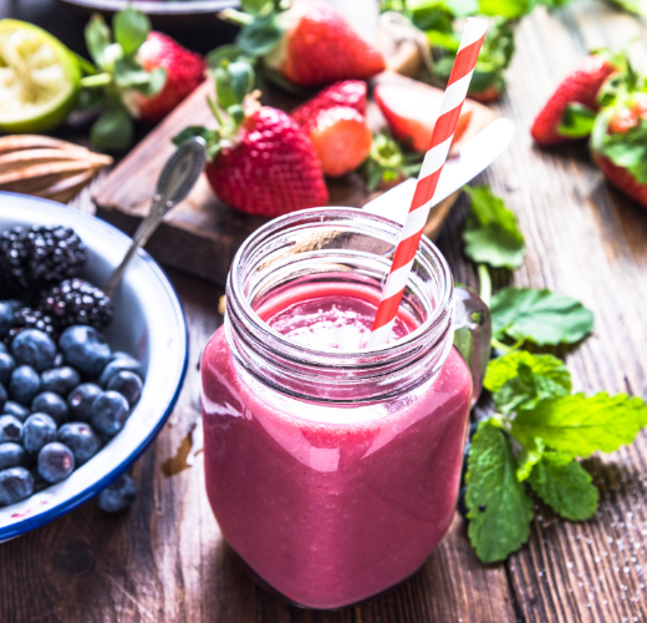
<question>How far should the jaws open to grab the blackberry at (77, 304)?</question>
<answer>17 millimeters.</answer>
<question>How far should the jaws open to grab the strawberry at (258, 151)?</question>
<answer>45 millimeters.</answer>
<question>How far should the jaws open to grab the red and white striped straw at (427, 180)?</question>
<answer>5 millimeters.</answer>
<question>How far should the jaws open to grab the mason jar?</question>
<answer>82 millimeters.</answer>
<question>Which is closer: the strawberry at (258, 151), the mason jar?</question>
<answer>The mason jar.</answer>
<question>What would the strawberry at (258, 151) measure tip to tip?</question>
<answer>68 millimeters.</answer>
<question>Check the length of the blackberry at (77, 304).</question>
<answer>26 millimeters.</answer>
